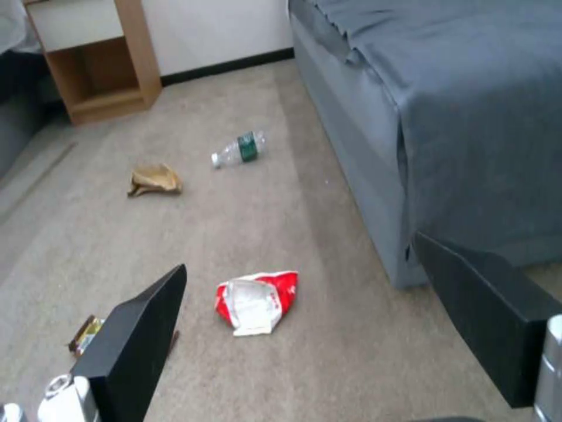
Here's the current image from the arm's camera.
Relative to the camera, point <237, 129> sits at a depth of 44 inches.
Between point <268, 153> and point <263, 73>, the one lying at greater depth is point <263, 73>.
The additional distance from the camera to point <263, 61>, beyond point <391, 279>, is 46 inches.
